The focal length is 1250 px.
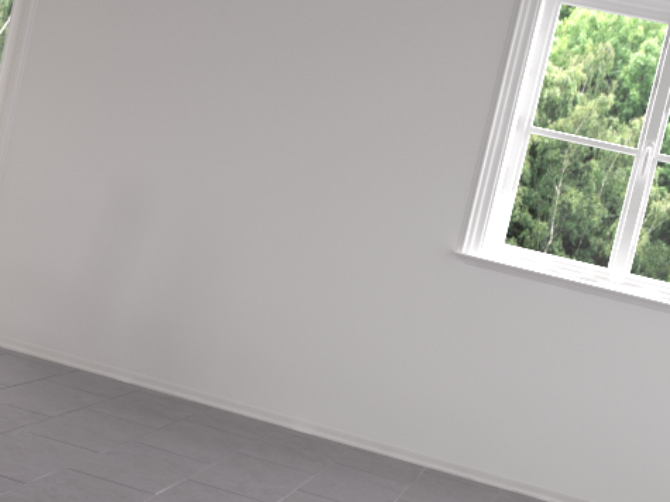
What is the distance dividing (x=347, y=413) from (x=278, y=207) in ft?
2.88

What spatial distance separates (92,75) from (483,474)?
230 centimetres

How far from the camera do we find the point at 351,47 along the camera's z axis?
500 cm

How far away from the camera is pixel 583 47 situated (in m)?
4.99

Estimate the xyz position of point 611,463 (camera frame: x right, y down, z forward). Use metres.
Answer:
(1.06, 0.81, 4.78)

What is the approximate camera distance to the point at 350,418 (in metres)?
5.02

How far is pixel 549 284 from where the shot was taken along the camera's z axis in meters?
4.83

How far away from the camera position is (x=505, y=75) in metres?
4.85

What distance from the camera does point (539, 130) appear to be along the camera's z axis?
16.5 ft

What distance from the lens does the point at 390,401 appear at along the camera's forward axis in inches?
196

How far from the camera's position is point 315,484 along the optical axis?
14.1ft

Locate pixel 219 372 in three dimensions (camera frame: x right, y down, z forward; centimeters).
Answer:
(-48, 50, 516)

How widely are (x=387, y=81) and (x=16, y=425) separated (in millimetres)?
1951

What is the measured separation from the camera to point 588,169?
16.4 ft

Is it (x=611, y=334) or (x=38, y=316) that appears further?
(x=38, y=316)

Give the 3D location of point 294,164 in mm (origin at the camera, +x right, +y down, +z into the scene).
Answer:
(-165, -351, 5063)

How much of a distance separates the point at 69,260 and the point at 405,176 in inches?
58.4

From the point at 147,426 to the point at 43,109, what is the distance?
1556 millimetres

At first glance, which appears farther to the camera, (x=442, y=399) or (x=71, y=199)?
(x=71, y=199)

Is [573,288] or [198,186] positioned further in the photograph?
[198,186]

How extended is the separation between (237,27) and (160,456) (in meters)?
1.85
